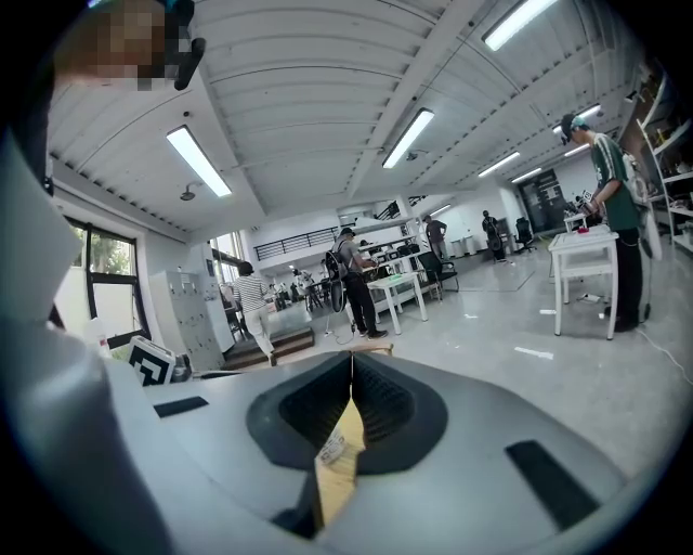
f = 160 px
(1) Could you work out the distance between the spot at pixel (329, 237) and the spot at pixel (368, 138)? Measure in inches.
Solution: ~114.4 in
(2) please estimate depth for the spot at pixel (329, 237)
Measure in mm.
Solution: It's about 4649 mm away.
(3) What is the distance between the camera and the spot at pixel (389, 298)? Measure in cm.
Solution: Estimated at 220.3 cm.
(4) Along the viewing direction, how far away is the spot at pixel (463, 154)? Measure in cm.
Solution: It's roughly 283.6 cm from the lens.
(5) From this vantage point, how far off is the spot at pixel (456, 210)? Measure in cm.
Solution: 453.1 cm from the camera.
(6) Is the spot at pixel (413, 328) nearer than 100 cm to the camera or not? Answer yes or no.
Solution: no
